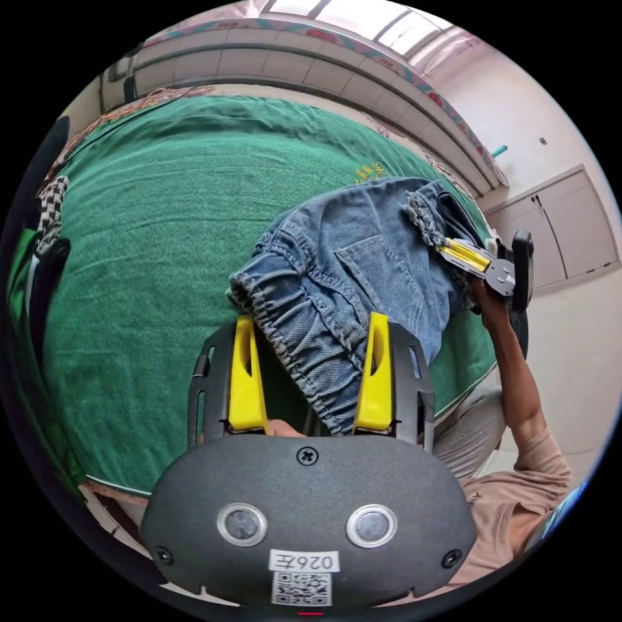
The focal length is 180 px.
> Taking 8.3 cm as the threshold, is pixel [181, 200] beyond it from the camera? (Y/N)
Y
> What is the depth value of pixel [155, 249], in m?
about 0.171 m
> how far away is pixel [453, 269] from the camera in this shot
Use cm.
about 33.5 cm
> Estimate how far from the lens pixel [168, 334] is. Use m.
about 0.167 m
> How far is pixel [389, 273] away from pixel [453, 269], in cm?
about 20.8 cm
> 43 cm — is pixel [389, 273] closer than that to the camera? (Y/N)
Y
